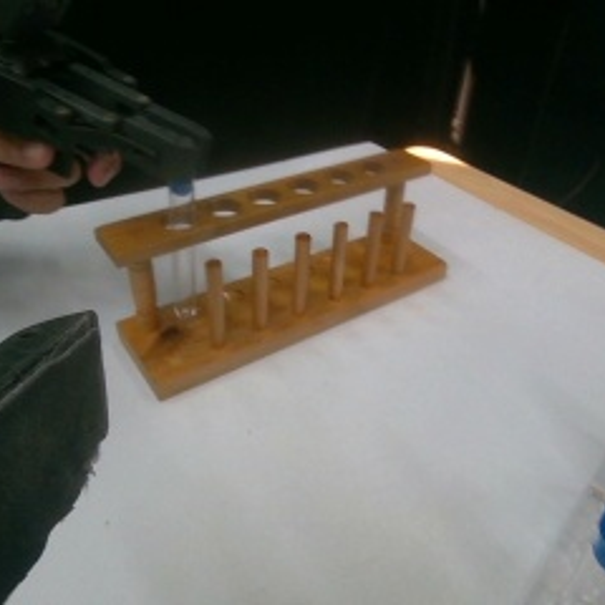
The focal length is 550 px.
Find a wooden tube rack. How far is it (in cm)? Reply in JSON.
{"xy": [298, 296], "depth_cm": 35.6}
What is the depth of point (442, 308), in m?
0.403
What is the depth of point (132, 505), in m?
0.265
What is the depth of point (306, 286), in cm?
35.2
